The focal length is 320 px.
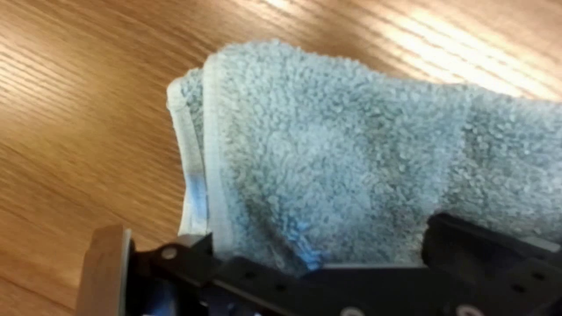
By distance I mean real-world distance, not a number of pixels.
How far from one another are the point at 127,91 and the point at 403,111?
114mm

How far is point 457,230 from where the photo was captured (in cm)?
11.4

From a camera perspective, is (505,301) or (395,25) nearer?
(505,301)

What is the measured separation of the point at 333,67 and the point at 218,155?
0.174 ft

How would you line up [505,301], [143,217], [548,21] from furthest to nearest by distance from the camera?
[143,217]
[548,21]
[505,301]

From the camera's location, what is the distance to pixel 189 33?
0.134m

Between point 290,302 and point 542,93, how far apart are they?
121 mm

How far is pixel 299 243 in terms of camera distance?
12.4 cm

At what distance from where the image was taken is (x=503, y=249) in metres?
0.102

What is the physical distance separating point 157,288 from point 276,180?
2.05 inches

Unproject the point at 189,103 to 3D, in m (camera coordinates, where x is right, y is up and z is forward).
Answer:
(-0.035, 0.022, 0.124)

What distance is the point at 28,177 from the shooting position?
151 millimetres

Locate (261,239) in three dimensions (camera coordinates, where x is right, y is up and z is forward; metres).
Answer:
(-0.007, -0.031, 0.123)

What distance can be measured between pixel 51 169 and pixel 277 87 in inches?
4.48

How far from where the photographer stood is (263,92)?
0.118 m

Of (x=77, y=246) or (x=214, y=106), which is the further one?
(x=77, y=246)

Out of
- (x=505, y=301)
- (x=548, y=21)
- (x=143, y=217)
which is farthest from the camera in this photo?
(x=143, y=217)

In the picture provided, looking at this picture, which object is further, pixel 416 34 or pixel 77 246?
pixel 77 246

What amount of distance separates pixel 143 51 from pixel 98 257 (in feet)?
0.283

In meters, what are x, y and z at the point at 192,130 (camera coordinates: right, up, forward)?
(-0.035, 0.011, 0.126)

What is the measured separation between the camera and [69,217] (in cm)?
15.2

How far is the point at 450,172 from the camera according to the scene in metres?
0.121

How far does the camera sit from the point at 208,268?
0.091 meters
